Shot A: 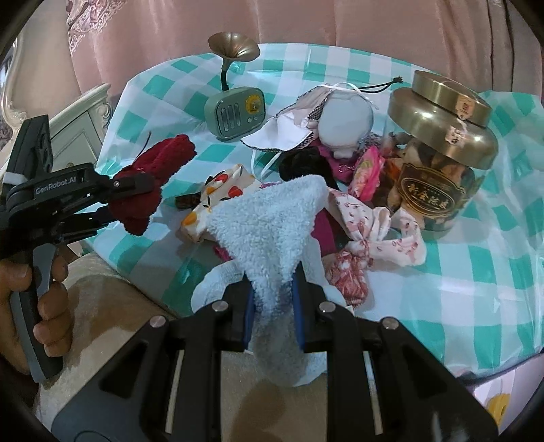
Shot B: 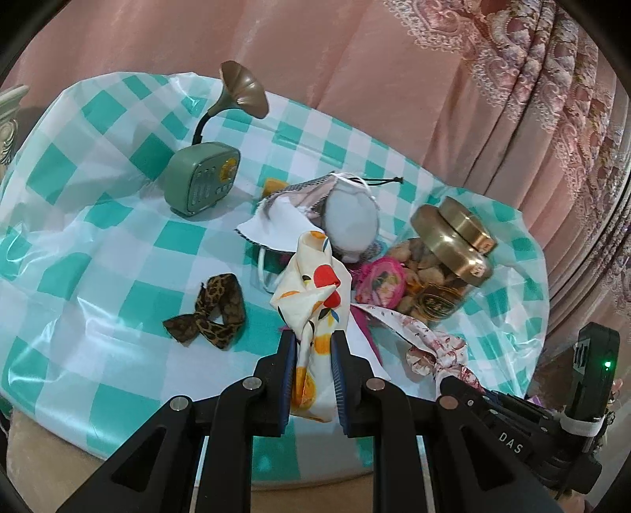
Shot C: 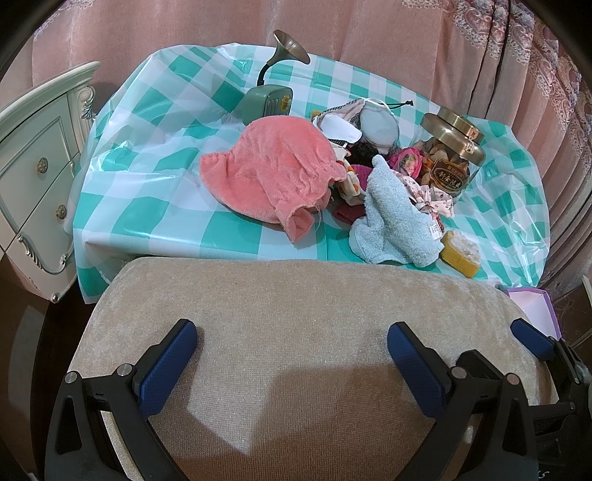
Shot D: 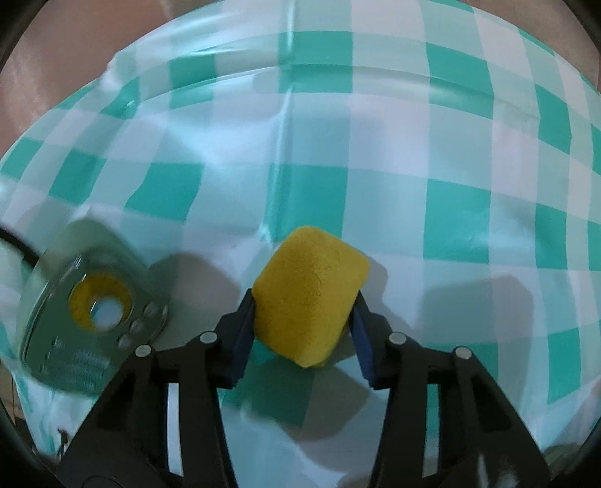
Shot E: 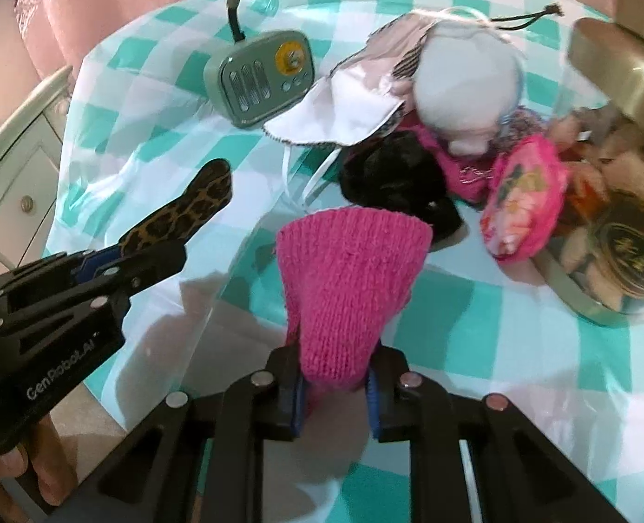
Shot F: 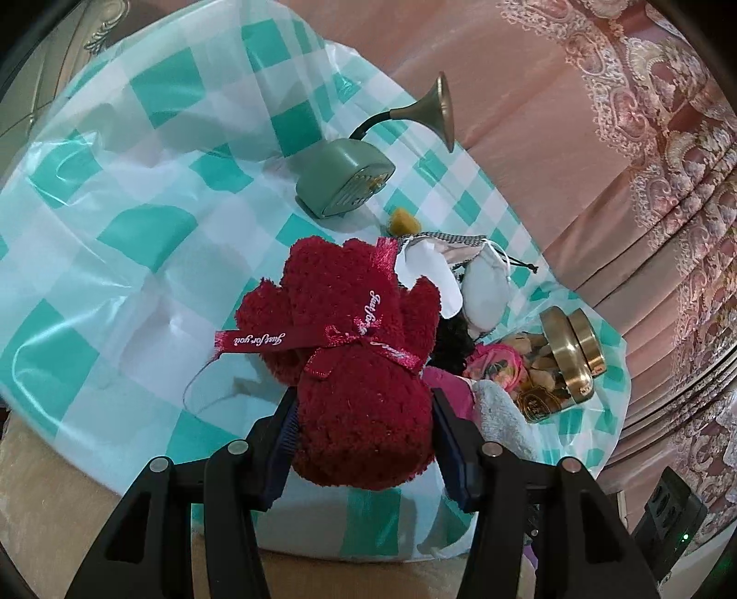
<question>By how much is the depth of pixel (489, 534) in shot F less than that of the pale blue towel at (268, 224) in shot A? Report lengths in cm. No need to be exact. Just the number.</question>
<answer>7</answer>
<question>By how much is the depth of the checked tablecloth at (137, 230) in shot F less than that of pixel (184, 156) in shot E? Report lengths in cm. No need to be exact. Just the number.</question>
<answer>14</answer>
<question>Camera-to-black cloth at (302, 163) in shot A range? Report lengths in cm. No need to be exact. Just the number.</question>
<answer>24</answer>
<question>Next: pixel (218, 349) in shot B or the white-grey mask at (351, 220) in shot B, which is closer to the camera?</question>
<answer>pixel (218, 349) in shot B</answer>
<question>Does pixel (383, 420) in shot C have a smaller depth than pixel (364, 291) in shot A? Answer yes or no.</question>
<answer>yes</answer>
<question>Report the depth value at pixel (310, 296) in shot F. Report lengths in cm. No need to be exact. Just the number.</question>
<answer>12</answer>
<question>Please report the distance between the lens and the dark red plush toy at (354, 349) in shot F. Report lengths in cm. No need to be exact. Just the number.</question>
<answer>11</answer>
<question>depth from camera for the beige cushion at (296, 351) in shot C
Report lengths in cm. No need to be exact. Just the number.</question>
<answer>11</answer>
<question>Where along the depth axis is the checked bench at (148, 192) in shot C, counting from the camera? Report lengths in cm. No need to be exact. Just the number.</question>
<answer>23</answer>
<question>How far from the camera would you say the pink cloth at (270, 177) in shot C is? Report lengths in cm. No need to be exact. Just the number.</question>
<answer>22</answer>
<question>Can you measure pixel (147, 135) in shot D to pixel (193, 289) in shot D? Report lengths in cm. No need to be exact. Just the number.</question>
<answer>15</answer>
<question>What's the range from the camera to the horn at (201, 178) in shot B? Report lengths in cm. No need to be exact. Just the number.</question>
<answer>27</answer>
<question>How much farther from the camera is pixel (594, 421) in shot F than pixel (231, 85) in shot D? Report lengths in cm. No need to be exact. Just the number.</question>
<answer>29</answer>
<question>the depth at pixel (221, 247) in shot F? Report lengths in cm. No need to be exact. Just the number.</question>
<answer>19</answer>
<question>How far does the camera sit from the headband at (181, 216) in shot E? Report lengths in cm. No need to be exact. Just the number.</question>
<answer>14</answer>
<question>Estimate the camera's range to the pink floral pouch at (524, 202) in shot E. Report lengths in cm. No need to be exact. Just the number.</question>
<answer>10</answer>
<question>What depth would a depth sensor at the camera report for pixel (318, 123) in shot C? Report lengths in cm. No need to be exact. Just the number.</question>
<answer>36</answer>
